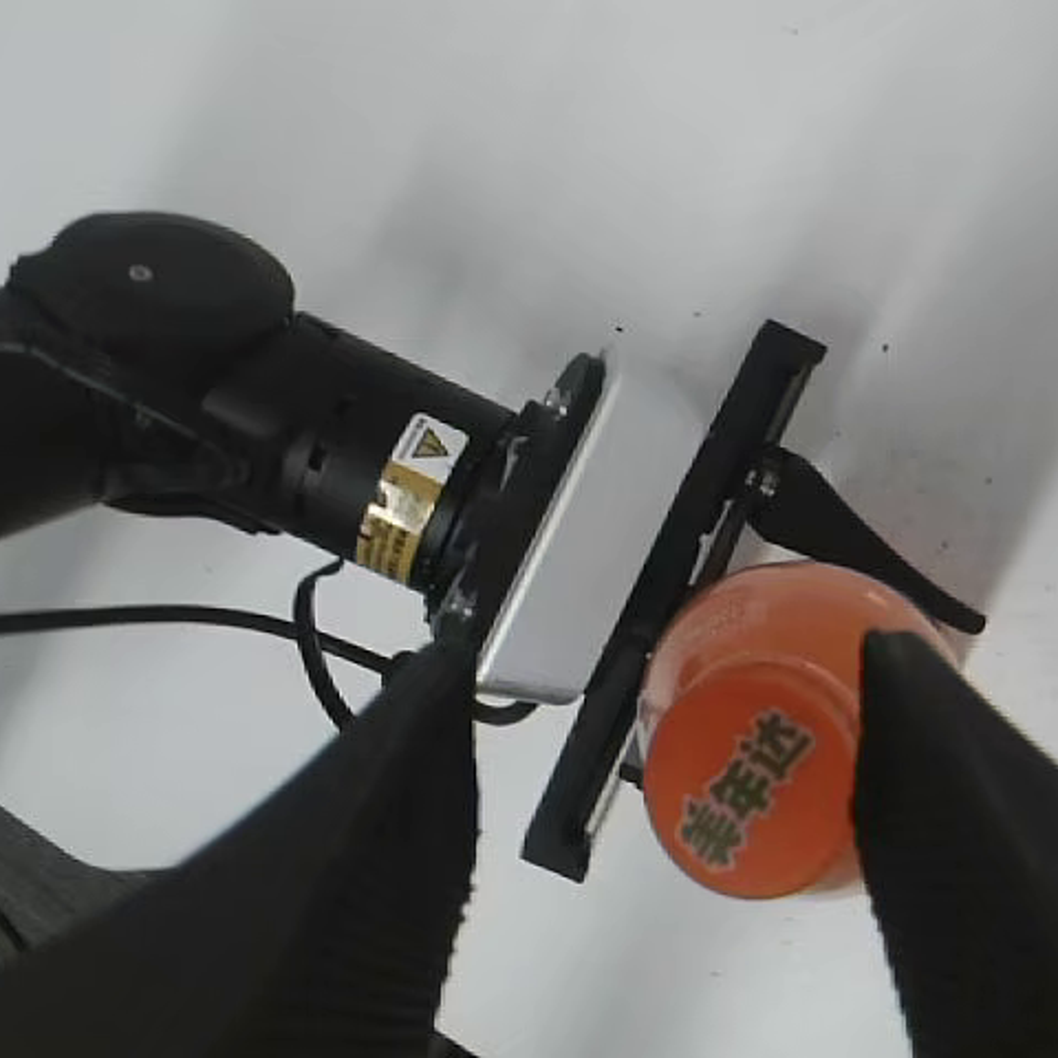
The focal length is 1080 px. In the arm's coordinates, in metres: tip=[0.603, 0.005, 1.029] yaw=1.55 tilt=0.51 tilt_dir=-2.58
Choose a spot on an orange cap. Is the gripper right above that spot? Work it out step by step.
Orange cap: at (750, 770)
Spot straight below the gripper: (714, 681)
Offset right in the picture ≈ 0.005 m
Offset up in the picture ≈ -0.011 m
Picture right, in the arm's axes = (cos(yaw), sin(yaw)) = (cos(1.55), sin(1.55)) = (0.021, 1.000)
Picture up, in the arm's axes = (-sin(yaw), cos(yaw)) = (-1.000, 0.021)
Move = offset right × picture right + offset up × picture up = 0.005 × (0.021, 1.000) + (-0.011) × (-1.000, 0.021) = (0.011, 0.005) m
Target = tip + move = (0.603, 0.005) + (0.011, 0.005) = (0.614, 0.010) m
Distance to move = √(0.011² + 0.005²) = 0.012 m
Lined up (within 0.02 m)? 0.012 < 0.02, so yes
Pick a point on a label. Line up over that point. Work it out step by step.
Label: at (426, 452)
Spot straight below the gripper: (714, 681)
Offset right in the picture ≈ -0.099 m
Offset up in the picture ≈ 0.034 m
Picture right, in the arm's axes = (cos(yaw), sin(yaw)) = (cos(1.55), sin(1.55)) = (0.021, 1.000)
Picture up, in the arm's axes = (-sin(yaw), cos(yaw)) = (-1.000, 0.021)
Move = offset right × picture right + offset up × picture up = -0.099 × (0.021, 1.000) + 0.034 × (-1.000, 0.021) = (-0.036, -0.098) m
Target = tip + move = (0.603, 0.005) + (-0.036, -0.098) = (0.567, -0.093) m
Distance to move = √((-0.036)² + (-0.098)²) = 0.104 m
Already lined up (within 0.02 m)? 0.104 ≥ 0.02, so no
